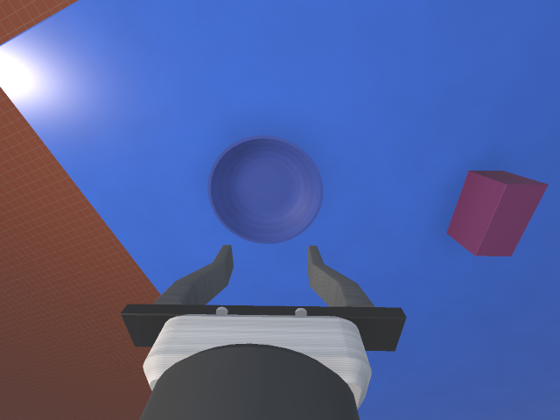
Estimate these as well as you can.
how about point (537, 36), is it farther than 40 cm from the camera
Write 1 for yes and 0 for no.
0
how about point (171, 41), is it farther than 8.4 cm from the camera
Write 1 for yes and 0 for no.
1
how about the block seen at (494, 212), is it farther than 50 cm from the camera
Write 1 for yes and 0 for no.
0
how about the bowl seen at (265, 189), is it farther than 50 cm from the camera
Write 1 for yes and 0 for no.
0
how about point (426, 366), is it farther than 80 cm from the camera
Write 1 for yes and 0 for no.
0
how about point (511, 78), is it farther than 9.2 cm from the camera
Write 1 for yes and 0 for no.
1
